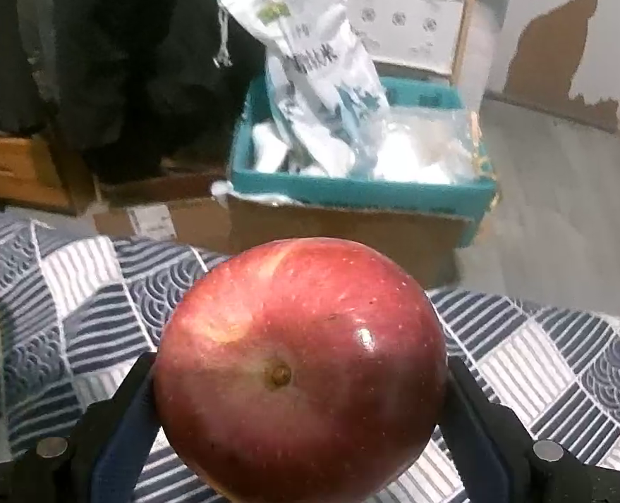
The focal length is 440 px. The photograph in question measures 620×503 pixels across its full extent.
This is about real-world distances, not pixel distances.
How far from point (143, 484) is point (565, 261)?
105.9 cm

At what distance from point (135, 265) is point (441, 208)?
0.388m

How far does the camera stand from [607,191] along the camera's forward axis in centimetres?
120.5

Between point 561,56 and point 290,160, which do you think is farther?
point 561,56

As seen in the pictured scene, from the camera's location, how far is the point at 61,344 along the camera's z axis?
31.5 centimetres

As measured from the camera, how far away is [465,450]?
3.29 inches

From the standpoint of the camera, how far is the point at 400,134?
0.569m

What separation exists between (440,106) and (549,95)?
1.125 metres

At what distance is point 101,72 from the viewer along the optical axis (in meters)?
0.547

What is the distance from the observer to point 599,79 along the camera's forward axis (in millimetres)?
1372

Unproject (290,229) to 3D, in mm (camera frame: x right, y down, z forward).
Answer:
(-26, -30, 591)

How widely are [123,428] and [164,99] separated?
26.60 inches

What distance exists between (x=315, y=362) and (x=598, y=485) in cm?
6.5

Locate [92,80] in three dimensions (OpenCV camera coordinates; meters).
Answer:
(-0.316, -0.249, 0.543)

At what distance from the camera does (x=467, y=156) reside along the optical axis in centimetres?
52.1

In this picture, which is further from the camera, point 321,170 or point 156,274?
point 321,170

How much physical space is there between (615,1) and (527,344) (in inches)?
62.61

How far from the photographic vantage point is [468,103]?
1.094 meters

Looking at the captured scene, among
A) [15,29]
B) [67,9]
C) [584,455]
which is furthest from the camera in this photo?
[15,29]

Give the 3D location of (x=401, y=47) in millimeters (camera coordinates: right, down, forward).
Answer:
(163, -359, 698)

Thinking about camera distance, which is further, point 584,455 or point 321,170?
point 321,170

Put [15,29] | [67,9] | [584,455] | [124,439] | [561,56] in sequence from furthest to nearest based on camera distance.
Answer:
[561,56], [15,29], [67,9], [584,455], [124,439]

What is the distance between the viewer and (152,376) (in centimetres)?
9.8
